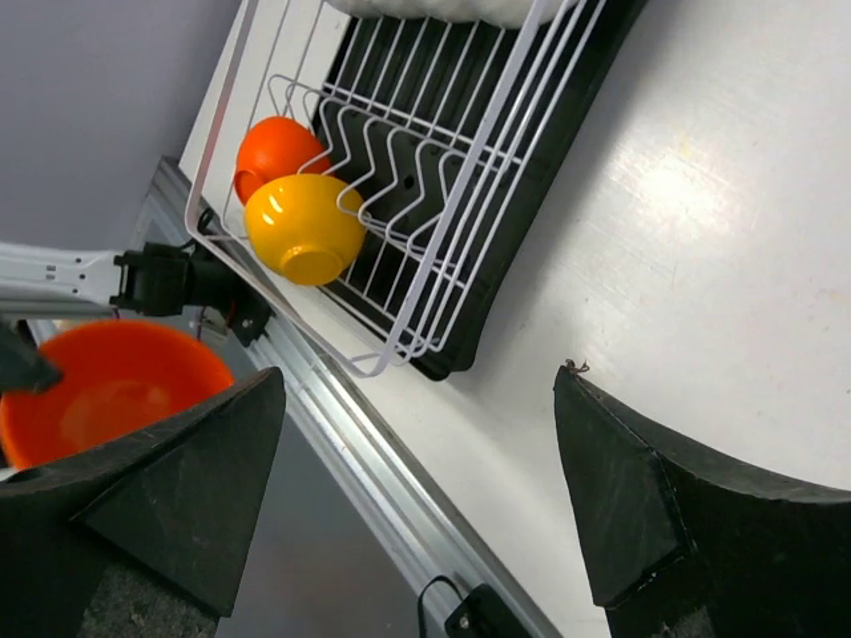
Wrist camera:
In the robot's view, is the yellow bowl at x=306, y=239 narrower than 0.057 metres?

Nope

Up or down in the image: which way must the rack at x=430, y=112 move to reach the yellow bowl at x=306, y=239?

Down

